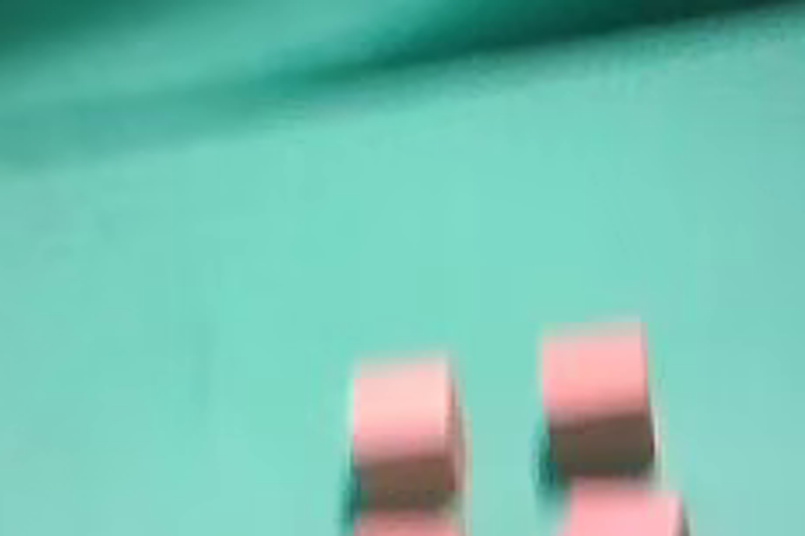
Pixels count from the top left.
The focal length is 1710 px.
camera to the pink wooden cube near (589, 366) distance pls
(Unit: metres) 0.499 metres
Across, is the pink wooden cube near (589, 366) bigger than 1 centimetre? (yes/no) yes
